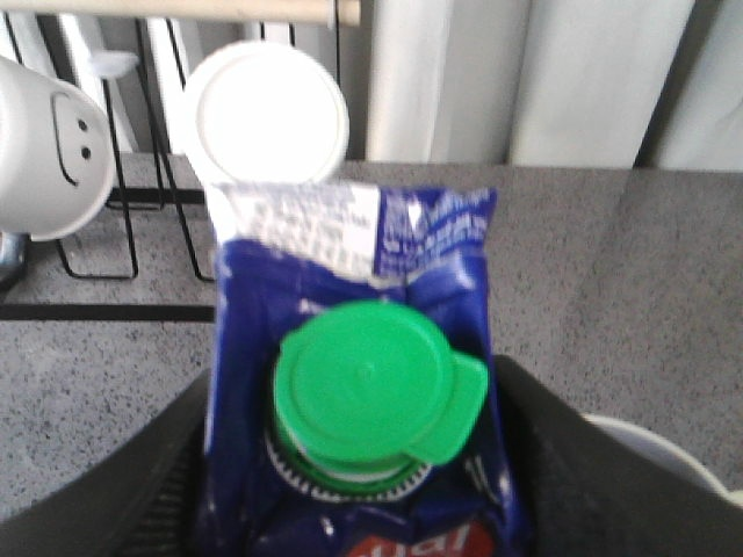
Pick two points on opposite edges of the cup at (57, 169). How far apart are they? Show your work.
Actual span ≈ 8.6 cm
Edges: (57, 80), (57, 237)
Span in pixels = 237 - 80 = 157 px
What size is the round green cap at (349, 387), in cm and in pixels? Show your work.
Actual span ≈ 2.9 cm
Edges: (275, 376), (479, 408)
Span in pixels = sqrt((479 - 275)^2 + (408 - 376)^2) = 206 px
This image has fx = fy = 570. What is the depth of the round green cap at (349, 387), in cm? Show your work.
Distance = focal length * actual span / span in pixels = 570 * 2.9 / 206 = 8.0 cm
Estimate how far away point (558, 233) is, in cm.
44.5
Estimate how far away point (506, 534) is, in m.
0.08
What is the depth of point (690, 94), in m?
0.49
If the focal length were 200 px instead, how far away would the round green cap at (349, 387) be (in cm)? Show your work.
Distance = focal length * actual span / span in pixels = 200 * 2.9 / 206 = 2.8 cm
